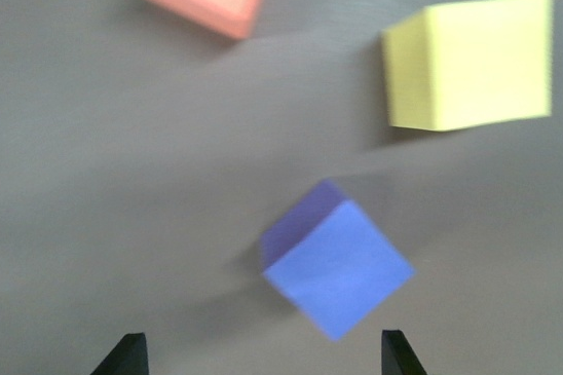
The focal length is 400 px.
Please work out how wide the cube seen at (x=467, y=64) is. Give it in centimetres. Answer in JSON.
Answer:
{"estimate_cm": 6.0}
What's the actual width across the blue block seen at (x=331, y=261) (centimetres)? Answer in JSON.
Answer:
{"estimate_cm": 7.9}
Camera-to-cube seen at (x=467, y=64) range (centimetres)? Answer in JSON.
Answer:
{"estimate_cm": 19.5}
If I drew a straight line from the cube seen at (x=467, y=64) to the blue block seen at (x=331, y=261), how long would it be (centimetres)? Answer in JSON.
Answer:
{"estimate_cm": 12.1}
